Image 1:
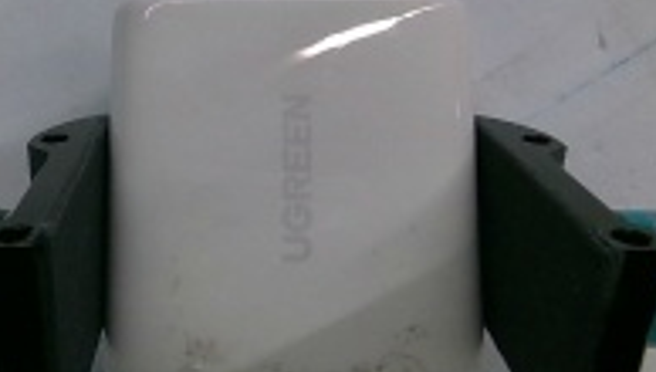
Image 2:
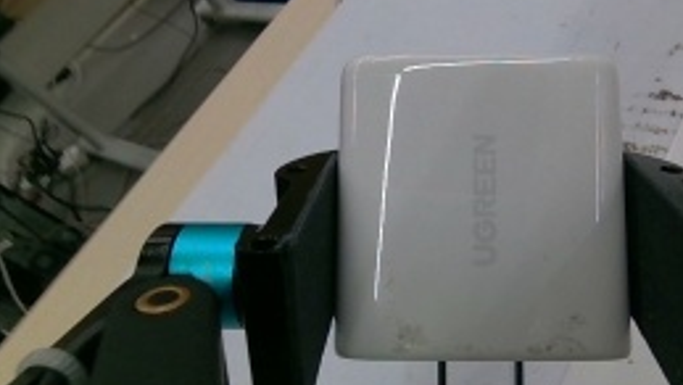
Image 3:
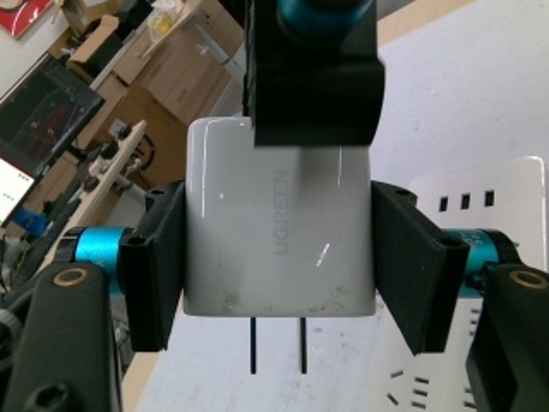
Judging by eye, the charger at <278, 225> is 84 mm from the camera.
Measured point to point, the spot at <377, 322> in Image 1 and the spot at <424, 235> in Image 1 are 11 mm apart.
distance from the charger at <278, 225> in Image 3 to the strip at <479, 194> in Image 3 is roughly 213 mm
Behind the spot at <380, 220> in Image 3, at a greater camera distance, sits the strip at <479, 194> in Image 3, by 164 mm.
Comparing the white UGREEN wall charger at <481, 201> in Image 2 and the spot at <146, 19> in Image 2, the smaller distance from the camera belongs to the white UGREEN wall charger at <481, 201> in Image 2.
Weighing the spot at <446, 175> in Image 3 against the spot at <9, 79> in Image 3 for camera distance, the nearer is the spot at <446, 175> in Image 3.
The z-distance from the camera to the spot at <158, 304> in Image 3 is 68 mm.
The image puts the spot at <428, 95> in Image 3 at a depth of 387 mm.
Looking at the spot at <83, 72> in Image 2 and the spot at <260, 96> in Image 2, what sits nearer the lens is the spot at <260, 96> in Image 2.
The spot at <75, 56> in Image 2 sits 2275 mm from the camera.
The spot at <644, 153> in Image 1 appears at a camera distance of 124 mm.
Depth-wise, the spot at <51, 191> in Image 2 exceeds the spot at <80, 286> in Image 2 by 1472 mm.
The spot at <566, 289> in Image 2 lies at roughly 82 mm from the camera.
